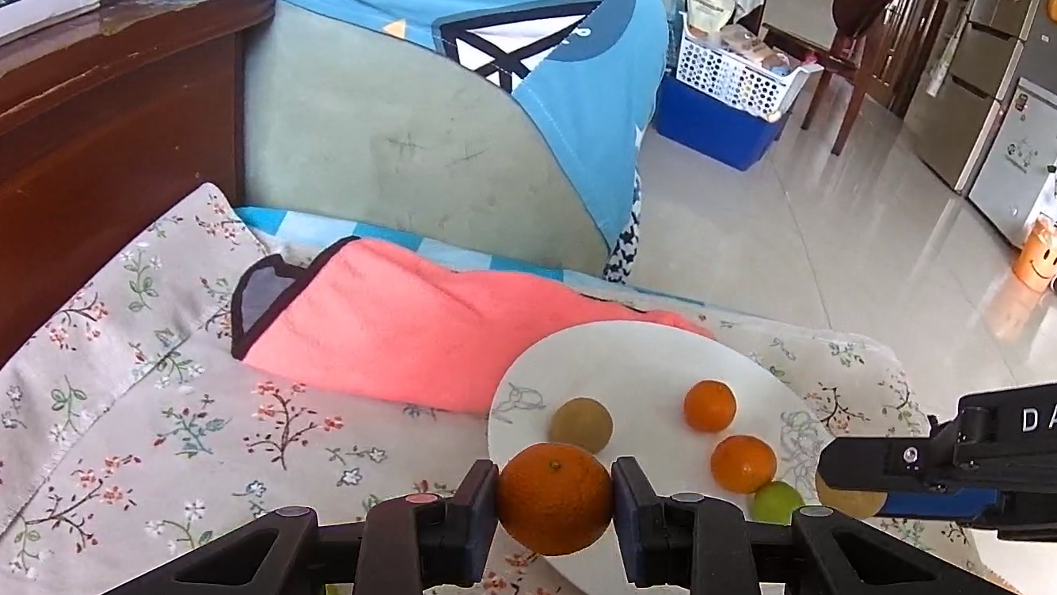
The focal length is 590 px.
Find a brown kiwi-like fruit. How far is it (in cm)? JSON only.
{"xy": [581, 425], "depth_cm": 28.7}
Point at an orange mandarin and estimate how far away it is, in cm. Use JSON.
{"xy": [556, 501], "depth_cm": 12.9}
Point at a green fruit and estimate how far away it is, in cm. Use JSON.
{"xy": [777, 502], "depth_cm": 26.8}
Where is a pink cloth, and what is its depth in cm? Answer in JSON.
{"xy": [417, 338], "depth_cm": 31.5}
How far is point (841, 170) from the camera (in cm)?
213.5
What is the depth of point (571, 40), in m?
0.361
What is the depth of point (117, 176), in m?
0.278
